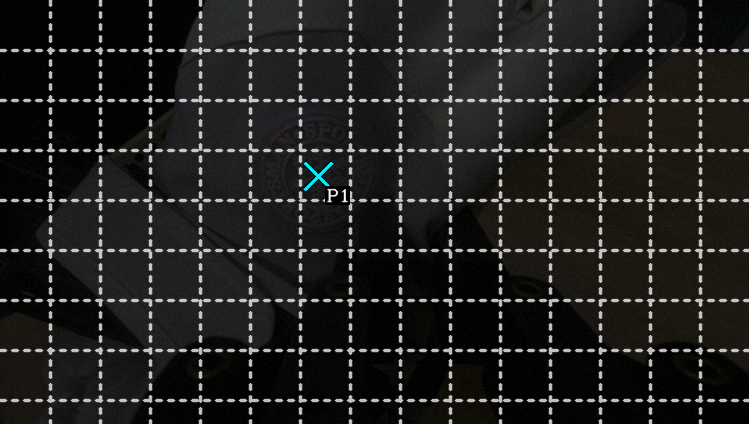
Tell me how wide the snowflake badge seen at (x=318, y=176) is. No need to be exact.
1 in

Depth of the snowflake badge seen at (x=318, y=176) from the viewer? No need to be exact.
4 in

